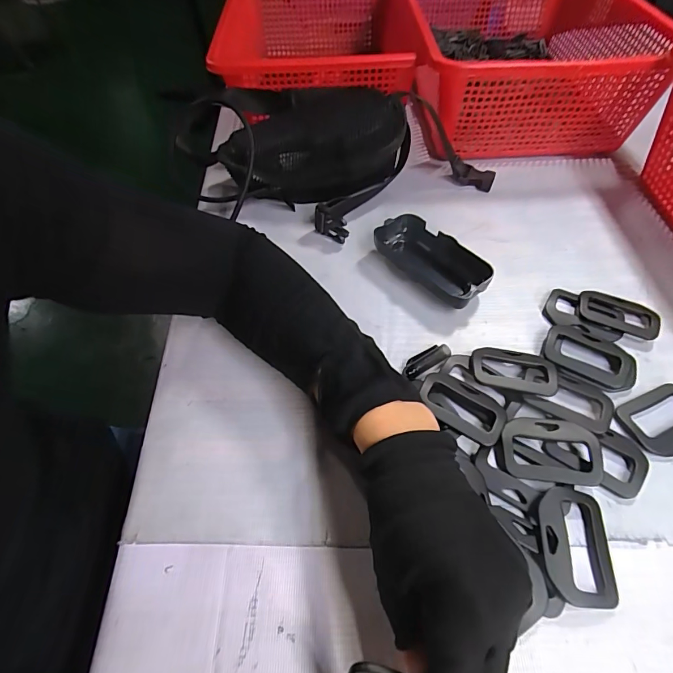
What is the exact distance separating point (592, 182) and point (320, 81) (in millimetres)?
327

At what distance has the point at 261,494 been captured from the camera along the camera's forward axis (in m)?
0.27

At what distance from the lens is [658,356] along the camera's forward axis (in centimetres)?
31.5

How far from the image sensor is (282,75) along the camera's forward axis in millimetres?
423

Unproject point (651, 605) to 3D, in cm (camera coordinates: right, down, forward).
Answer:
(17.5, 14.9, 22.4)

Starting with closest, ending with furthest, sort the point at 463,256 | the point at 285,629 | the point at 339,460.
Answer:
the point at 285,629 < the point at 339,460 < the point at 463,256

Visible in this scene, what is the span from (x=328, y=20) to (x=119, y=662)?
763mm

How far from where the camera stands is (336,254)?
0.39 meters

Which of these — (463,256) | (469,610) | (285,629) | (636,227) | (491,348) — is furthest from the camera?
(636,227)

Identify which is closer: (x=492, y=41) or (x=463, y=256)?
(x=463, y=256)

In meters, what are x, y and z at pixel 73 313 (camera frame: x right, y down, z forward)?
(-0.750, -0.068, 1.191)

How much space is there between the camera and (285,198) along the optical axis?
429 millimetres

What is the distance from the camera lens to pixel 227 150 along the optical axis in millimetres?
405

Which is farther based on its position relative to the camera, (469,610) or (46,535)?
(46,535)

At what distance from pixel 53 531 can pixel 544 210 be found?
0.52 m

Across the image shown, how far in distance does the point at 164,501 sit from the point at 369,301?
8.35 inches

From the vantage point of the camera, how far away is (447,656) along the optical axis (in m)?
0.15

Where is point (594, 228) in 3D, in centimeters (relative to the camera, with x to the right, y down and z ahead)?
(26.4, -11.1, 40.5)

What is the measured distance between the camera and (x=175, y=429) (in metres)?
0.30

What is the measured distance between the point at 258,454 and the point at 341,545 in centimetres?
7.9

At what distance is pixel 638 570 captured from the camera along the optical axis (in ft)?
0.77

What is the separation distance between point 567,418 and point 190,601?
26.3 cm
